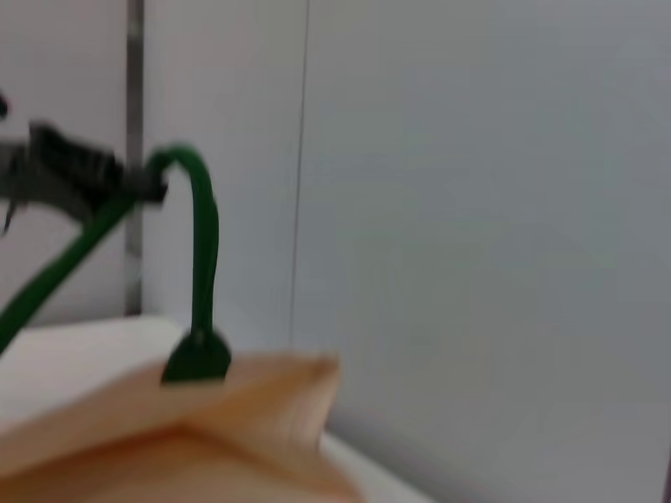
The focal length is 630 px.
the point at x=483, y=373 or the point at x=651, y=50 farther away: the point at x=483, y=373
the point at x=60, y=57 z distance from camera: 84.8cm
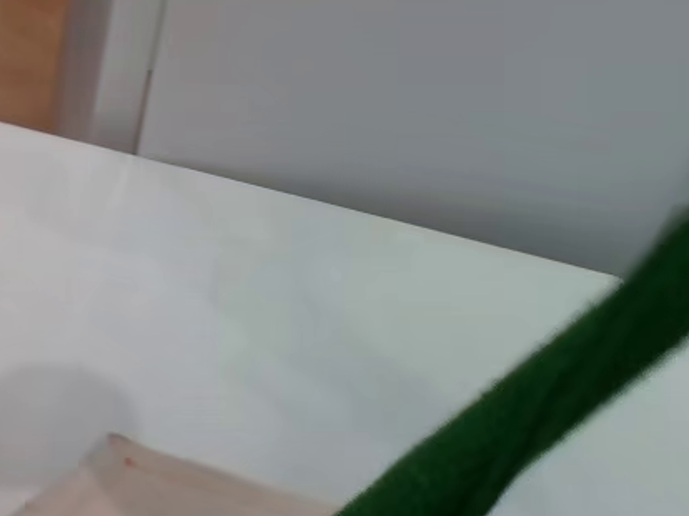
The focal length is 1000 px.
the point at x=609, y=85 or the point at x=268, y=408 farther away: the point at x=609, y=85
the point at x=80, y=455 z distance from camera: 39.8cm
